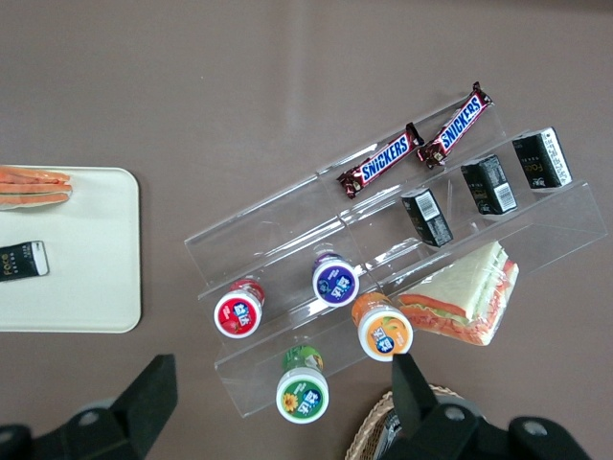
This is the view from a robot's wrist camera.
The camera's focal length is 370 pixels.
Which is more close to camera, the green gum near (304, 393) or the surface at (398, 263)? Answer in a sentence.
Pretty sure it's the green gum near (304, 393).

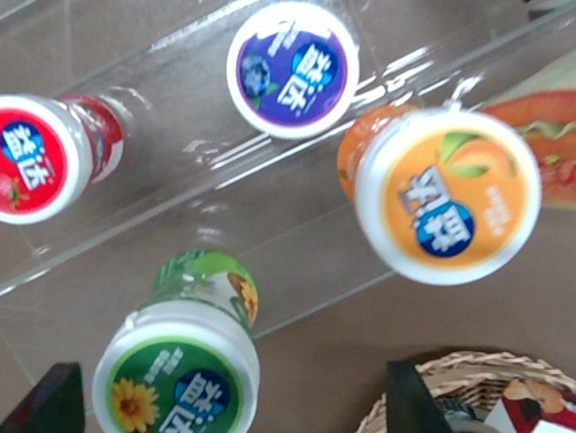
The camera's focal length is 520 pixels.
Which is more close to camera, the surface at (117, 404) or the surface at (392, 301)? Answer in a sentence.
Pretty sure it's the surface at (117, 404).

